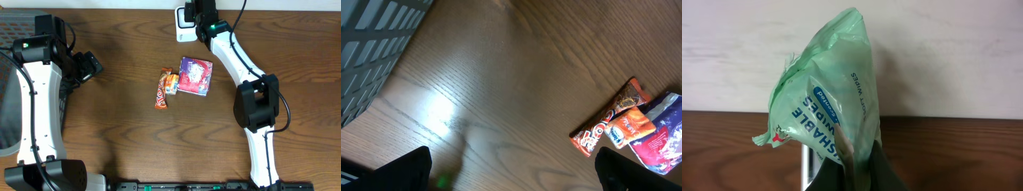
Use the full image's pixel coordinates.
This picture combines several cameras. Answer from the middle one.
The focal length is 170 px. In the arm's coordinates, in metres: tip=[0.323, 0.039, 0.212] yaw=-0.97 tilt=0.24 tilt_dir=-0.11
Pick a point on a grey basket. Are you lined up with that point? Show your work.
Grey basket: pixel (373, 43)
Where the gripper would land: (492, 80)
Gap right in the image ≈ -0.108 m
Gap up in the image ≈ 0.060 m
Image right, in the arm's axes = (cos(yaw), sin(yaw)) = (cos(-0.97), sin(-0.97)) = (0.565, -0.825)
Image up, in the arm's axes = (-sin(yaw), cos(yaw)) = (0.825, 0.565)
Move = gap right * image right + gap up * image up = -0.108 * (0.565, -0.825) + 0.060 * (0.825, 0.565) = (-0.012, 0.123) m
Target = tip + move = (0.323, 0.039) + (-0.012, 0.123) = (0.311, 0.162) m
Length of the move = sqrt((-0.012)^2 + 0.123^2) = 0.124 m
Lined up (within 0.02 m)? 0.124 >= 0.02, so no
